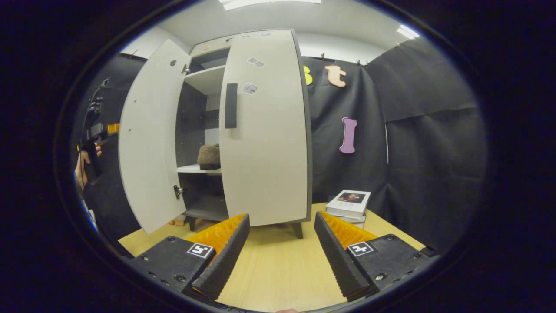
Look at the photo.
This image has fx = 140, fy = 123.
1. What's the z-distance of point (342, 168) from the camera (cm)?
Close to 92.6 cm.
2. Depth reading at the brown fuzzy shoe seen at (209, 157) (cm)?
It's roughly 37.8 cm from the lens.
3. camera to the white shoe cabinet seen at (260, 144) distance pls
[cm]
37.6 cm.
